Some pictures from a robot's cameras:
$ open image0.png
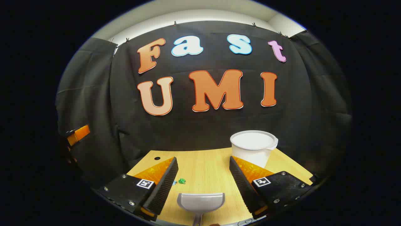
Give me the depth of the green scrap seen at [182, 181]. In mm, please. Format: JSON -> {"answer_mm": 395}
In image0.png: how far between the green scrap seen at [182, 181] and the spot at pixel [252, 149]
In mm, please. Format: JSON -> {"answer_mm": 374}
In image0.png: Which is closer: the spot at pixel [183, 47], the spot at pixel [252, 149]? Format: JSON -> {"answer": "spot at pixel [252, 149]"}
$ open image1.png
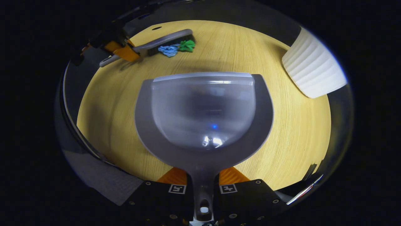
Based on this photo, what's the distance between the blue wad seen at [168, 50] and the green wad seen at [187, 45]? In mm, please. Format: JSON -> {"answer_mm": 42}
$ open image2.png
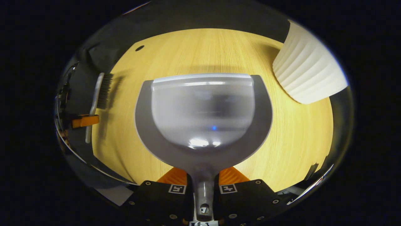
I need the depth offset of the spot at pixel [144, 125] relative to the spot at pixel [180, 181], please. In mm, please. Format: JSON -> {"answer_mm": 52}
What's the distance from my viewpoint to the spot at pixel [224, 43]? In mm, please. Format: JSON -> {"answer_mm": 270}
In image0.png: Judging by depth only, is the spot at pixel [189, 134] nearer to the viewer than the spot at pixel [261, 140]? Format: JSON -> {"answer": false}
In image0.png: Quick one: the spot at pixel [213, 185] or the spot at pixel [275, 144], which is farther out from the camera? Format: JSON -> {"answer": "spot at pixel [213, 185]"}
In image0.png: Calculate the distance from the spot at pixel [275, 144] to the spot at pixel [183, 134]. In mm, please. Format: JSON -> {"answer_mm": 626}
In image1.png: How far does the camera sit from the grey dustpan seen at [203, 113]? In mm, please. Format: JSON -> {"answer_mm": 144}
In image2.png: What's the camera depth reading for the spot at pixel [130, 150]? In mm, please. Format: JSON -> {"answer_mm": 218}
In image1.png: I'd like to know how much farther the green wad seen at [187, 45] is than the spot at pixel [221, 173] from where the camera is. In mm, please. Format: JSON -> {"answer_mm": 69}
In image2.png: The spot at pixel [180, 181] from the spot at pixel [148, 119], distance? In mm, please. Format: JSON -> {"answer_mm": 113}
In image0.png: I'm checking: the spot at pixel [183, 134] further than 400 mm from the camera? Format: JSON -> {"answer": true}
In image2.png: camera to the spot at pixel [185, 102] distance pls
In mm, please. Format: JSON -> {"answer_mm": 162}
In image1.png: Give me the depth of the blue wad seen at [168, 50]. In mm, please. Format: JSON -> {"answer_mm": 166}
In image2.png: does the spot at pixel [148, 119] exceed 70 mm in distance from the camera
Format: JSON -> {"answer": true}
